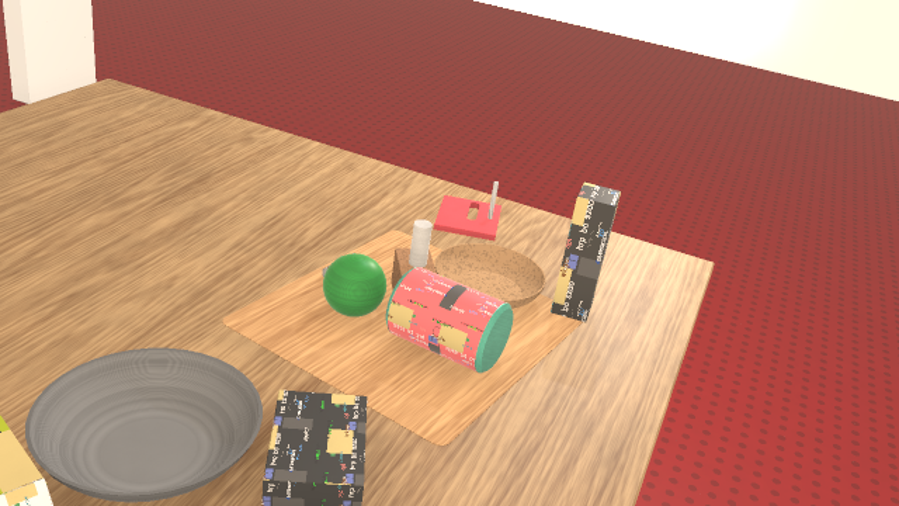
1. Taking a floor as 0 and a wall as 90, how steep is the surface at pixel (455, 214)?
approximately 0 degrees
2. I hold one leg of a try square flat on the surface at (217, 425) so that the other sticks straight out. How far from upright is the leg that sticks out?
approximately 30 degrees
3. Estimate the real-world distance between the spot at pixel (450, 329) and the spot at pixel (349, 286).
approximately 11.9 cm
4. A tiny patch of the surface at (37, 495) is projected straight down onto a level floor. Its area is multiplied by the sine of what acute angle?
approximately 39 degrees
